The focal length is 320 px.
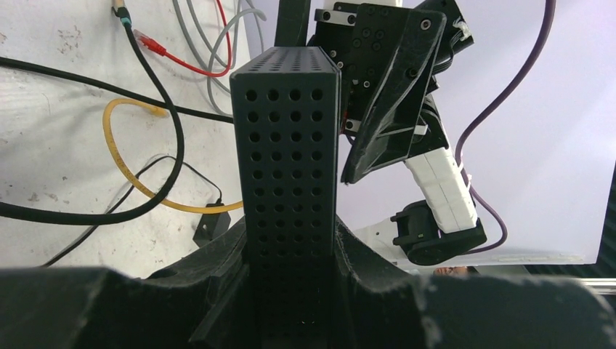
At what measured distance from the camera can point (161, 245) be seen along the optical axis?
0.425 meters

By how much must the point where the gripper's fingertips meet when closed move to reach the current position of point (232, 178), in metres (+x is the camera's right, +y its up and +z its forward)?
(-0.146, 0.017, 0.501)

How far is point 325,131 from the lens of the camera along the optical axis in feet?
0.260

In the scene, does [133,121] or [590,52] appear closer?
[133,121]

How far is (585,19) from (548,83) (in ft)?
0.476

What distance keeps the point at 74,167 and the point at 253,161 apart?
31.1 centimetres

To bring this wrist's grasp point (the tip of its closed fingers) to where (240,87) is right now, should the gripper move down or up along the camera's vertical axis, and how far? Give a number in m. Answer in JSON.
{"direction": "up", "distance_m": 0.038}

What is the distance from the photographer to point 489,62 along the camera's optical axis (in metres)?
0.753

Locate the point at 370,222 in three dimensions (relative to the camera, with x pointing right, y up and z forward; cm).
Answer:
(19.1, -13.1, 92.8)

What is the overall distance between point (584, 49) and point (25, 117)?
41.22 inches

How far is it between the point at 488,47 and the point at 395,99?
707 mm

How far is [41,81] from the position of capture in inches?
11.05

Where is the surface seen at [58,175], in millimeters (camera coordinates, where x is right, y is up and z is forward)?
(-232, 3, 291)

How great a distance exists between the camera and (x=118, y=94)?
368 millimetres

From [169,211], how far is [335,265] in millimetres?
417

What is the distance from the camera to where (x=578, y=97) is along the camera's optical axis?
0.777 metres

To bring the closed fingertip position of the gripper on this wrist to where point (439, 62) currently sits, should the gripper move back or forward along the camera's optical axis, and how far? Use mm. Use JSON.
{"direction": "forward", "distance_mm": 141}

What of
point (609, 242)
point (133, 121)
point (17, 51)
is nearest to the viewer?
point (17, 51)

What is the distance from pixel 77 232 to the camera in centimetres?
30.5

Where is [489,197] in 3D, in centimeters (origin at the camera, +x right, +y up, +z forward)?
(53.5, -5.5, 91.1)

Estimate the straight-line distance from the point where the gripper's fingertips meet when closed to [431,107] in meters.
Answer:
0.247

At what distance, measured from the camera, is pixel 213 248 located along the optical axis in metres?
0.092

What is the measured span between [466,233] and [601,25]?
0.669 metres

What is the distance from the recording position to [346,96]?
254 millimetres

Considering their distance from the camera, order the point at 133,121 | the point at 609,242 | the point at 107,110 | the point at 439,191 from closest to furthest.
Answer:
1. the point at 107,110
2. the point at 133,121
3. the point at 439,191
4. the point at 609,242

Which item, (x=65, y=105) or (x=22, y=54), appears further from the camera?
(x=65, y=105)

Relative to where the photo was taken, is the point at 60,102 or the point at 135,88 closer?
the point at 60,102
